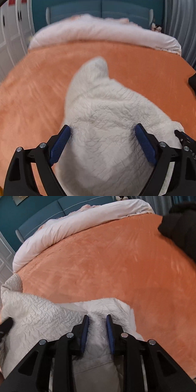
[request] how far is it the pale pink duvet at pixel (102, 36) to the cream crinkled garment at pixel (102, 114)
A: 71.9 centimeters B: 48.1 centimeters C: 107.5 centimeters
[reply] A
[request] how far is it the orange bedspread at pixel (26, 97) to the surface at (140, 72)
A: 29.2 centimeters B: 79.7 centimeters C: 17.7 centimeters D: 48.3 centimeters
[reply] D
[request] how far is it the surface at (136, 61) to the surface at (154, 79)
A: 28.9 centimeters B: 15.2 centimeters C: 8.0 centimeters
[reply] B
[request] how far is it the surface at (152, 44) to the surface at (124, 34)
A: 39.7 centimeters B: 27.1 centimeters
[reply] B
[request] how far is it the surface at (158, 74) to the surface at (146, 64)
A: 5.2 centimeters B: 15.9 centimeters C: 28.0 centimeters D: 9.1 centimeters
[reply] D
